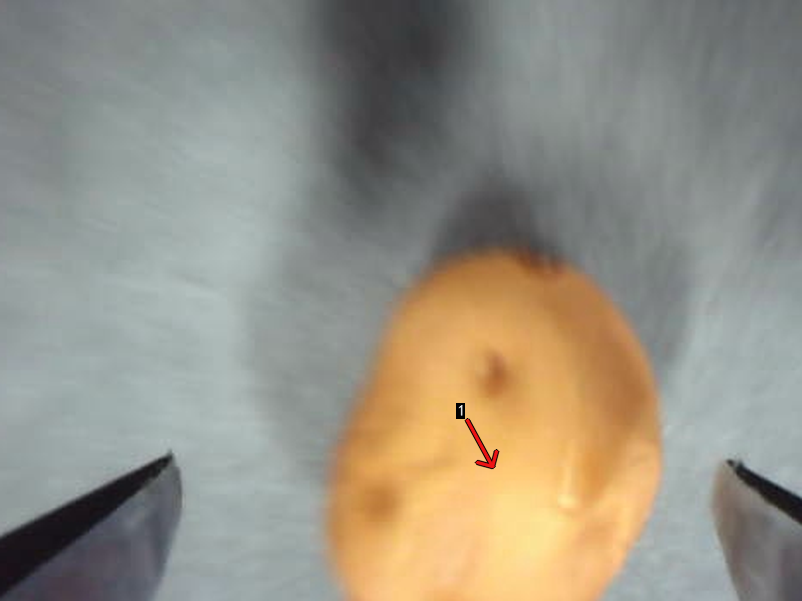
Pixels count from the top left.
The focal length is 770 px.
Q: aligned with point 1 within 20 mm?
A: yep
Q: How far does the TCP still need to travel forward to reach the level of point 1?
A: approx. 13 mm
